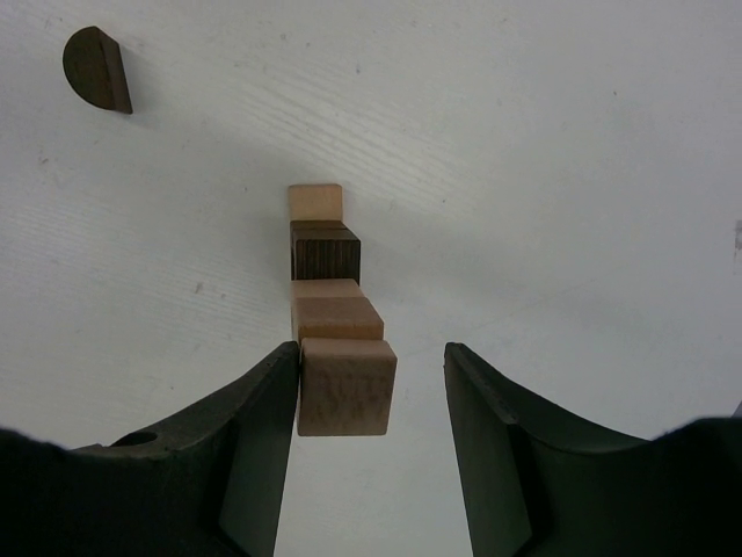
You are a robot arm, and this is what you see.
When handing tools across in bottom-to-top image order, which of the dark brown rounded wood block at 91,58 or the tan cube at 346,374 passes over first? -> the tan cube
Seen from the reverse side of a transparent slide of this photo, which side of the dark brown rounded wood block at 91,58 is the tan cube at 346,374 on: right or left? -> left
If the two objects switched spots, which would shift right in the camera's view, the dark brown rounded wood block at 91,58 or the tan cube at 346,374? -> the dark brown rounded wood block
